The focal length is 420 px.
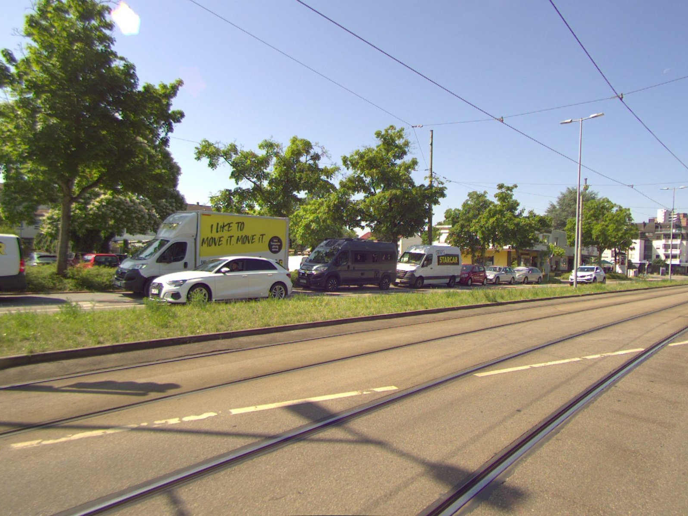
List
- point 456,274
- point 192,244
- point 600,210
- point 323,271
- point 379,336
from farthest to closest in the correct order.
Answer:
point 600,210
point 456,274
point 323,271
point 192,244
point 379,336

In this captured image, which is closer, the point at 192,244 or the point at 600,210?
the point at 192,244

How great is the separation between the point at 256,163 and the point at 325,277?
19.8ft

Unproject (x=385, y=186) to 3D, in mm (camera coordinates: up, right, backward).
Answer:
(4239, 2547, -26147)

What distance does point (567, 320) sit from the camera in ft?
36.1

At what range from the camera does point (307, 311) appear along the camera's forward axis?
9.56 m

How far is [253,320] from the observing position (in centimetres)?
820

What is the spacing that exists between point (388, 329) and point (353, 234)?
48.2 ft

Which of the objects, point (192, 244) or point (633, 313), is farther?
point (192, 244)

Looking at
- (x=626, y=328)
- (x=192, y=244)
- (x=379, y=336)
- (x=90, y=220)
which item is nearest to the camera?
(x=379, y=336)

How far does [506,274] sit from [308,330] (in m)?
30.1

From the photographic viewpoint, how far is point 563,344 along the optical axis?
7.82 meters

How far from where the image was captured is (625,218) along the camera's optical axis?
60598 mm

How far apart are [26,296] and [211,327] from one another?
29.8 feet

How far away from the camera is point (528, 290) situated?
1857 cm

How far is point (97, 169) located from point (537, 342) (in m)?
17.0

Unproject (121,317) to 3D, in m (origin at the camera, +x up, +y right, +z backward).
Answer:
(-1.02, -3.93, -7.39)

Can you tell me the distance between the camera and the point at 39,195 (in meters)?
37.9

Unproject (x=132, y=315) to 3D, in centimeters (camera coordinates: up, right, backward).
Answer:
(-102, -391, -776)

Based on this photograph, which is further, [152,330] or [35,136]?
[35,136]

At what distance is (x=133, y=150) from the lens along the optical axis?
53.4ft

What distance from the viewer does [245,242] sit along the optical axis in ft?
55.5

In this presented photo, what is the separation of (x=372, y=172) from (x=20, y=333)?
22953mm
